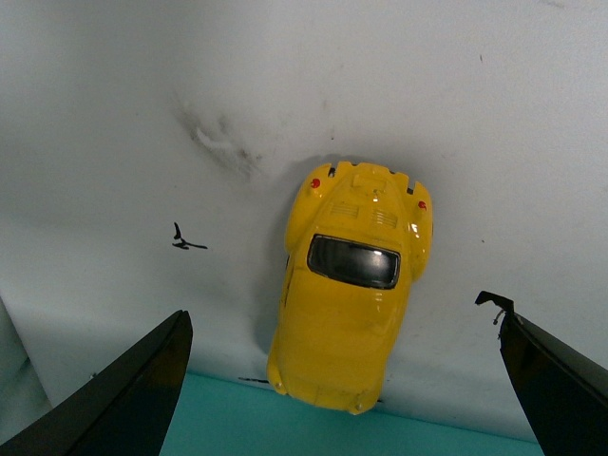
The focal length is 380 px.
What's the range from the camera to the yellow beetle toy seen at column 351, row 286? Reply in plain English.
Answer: The yellow beetle toy seen at column 351, row 286 has a depth from the camera of 4.2 in.
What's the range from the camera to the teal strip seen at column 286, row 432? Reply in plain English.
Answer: The teal strip seen at column 286, row 432 has a depth from the camera of 6.6 in.
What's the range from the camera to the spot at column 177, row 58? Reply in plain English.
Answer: The spot at column 177, row 58 has a depth from the camera of 4.6 in.
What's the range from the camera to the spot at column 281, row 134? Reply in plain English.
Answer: The spot at column 281, row 134 has a depth from the camera of 4.9 in.
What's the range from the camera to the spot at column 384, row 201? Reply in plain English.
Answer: The spot at column 384, row 201 has a depth from the camera of 4.3 in.
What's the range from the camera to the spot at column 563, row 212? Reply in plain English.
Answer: The spot at column 563, row 212 has a depth from the camera of 4.8 in.
